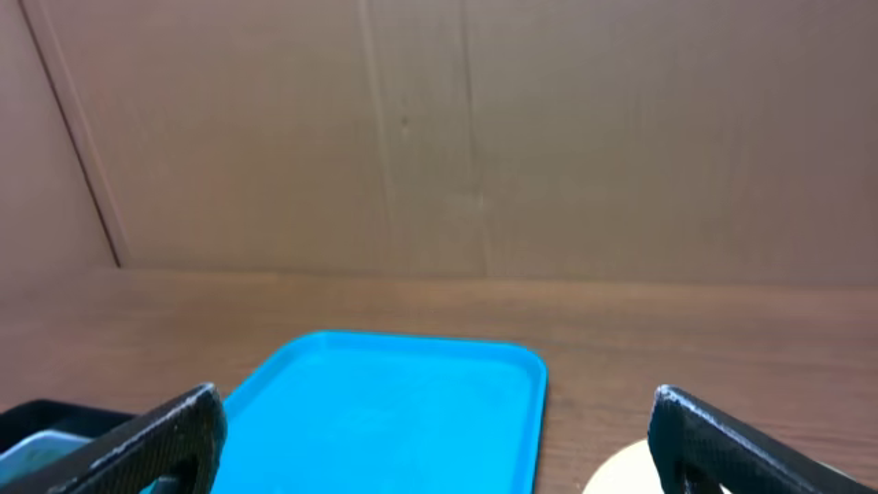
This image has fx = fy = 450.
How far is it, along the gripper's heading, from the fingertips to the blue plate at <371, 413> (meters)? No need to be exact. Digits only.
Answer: 0.24
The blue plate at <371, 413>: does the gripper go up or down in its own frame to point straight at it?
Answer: down
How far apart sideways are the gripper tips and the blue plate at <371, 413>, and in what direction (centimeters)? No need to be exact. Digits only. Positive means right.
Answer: -6
